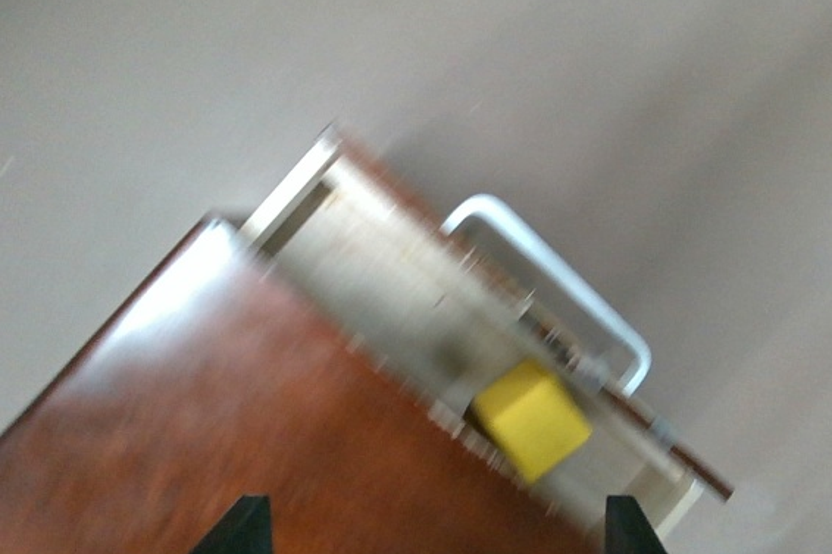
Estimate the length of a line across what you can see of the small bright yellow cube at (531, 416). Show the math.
Real span: about 6.1 cm
Endpoints: (502, 378), (562, 457)
Span in the image = sqrt((562 - 502)^2 + (457 - 378)^2) = 99 px
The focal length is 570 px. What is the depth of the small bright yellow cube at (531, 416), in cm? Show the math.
Depth = focal length * real span / span in the image = 570 * 6.1 / 99 = 35.1 cm
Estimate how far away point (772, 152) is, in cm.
54.1
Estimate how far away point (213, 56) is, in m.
0.44
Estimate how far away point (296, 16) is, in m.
0.44
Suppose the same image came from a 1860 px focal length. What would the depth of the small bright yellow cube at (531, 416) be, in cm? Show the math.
Depth = focal length * real span / span in the image = 1860 * 6.1 / 99 = 114.6 cm
